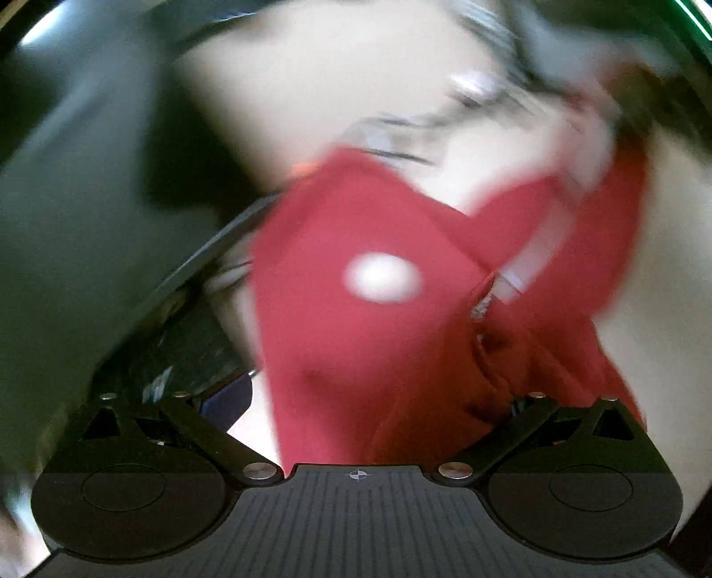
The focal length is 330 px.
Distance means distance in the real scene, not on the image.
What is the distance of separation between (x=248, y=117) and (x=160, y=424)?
404 mm

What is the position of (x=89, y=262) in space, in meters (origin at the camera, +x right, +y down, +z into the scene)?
(-0.267, -0.036, 0.252)

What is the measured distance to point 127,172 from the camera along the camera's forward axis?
236 millimetres

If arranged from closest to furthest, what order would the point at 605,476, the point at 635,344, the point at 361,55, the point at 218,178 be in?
the point at 605,476 < the point at 635,344 < the point at 218,178 < the point at 361,55

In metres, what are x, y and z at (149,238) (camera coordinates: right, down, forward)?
(-0.200, -0.058, 0.274)

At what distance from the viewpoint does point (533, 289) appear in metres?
0.199

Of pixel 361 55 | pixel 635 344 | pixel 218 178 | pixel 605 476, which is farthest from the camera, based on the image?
pixel 361 55

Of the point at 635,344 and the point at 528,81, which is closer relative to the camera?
the point at 635,344

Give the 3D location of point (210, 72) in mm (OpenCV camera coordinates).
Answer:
(-179, -279, 311)

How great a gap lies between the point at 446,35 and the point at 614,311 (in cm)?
49.4

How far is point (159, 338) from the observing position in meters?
0.307

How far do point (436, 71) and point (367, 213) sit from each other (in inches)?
14.95

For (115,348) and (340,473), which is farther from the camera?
(115,348)

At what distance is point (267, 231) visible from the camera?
26.0cm

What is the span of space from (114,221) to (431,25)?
1.696ft

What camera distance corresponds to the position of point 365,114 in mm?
429

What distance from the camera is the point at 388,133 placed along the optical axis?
0.451 metres

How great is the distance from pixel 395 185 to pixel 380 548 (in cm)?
24.0

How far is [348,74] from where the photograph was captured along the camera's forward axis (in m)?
0.388

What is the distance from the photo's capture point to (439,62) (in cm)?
42.2

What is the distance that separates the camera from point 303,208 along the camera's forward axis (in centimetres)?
25.1

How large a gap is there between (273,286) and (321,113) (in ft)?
0.981

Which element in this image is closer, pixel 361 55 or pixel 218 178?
pixel 218 178
